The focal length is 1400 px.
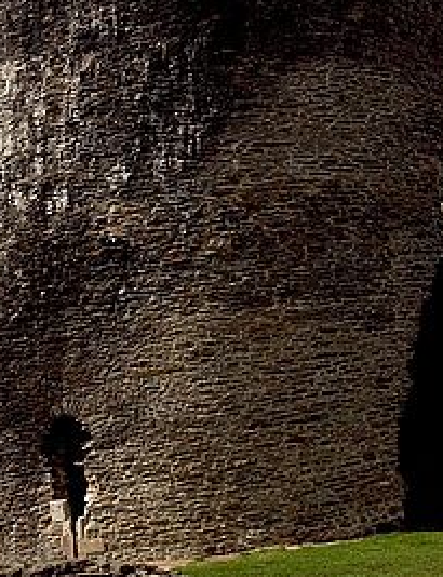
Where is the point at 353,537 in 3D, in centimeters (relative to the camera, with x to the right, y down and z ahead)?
(151, 283, 1635)

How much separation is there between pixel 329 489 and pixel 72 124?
5.20 metres

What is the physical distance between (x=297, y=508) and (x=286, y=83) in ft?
16.1

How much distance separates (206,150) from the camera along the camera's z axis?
1630 centimetres

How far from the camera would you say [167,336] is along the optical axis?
16213 mm

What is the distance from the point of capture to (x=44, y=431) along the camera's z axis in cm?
1687

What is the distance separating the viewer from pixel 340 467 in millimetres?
16377

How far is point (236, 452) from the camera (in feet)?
52.7

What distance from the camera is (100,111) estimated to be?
1651 cm

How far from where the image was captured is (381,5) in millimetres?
17236

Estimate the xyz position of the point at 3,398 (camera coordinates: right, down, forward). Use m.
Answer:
(-2.62, 1.31, 17.22)

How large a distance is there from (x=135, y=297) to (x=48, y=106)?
254cm

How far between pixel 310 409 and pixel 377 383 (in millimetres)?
938

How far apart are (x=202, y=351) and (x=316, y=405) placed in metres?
1.47

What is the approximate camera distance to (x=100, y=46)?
16525 mm

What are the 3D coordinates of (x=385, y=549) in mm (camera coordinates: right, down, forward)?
(1726, 2729, 14992)

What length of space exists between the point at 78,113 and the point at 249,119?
80.1 inches

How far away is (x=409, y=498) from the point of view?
55.3 feet
